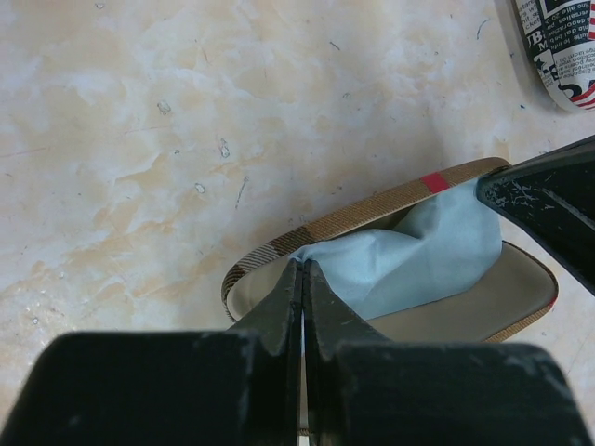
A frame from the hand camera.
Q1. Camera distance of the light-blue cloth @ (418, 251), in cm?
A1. Around 17.5 cm.

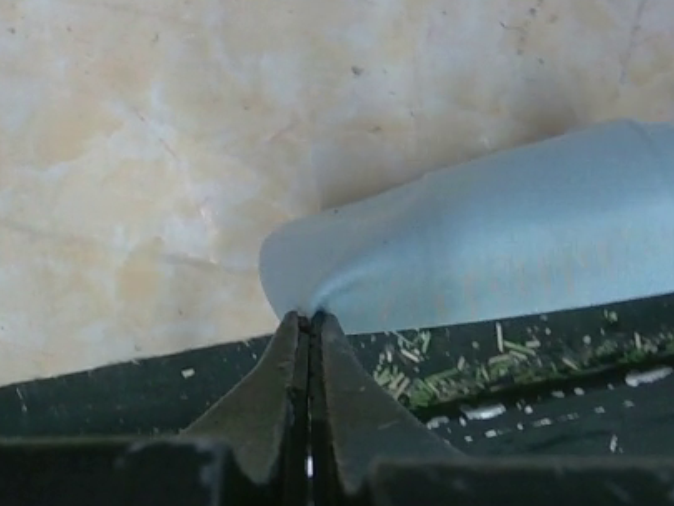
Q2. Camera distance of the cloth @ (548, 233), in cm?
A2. Around 14.0 cm.

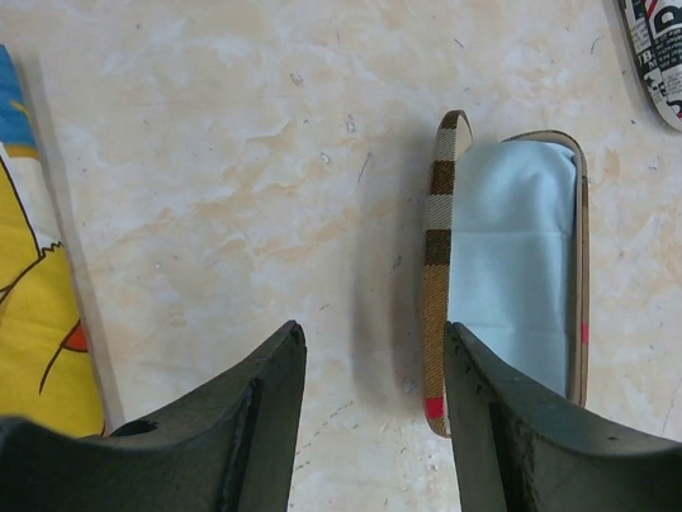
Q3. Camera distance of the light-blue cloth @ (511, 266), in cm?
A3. Around 25.3 cm.

